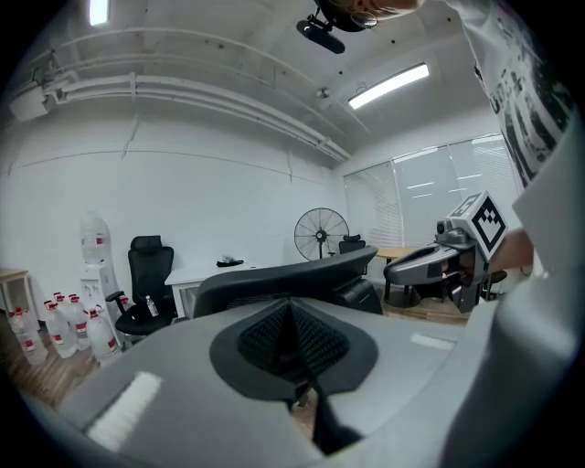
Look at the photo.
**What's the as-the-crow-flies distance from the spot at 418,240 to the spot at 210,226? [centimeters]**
roughly 321 cm

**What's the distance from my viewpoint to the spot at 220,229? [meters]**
Close to 1.56 m.

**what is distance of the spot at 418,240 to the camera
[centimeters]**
Its depth is about 192 cm.

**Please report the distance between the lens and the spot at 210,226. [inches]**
59 in, roughly.

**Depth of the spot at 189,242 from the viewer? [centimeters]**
Depth: 132 cm.

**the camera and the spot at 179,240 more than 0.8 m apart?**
yes

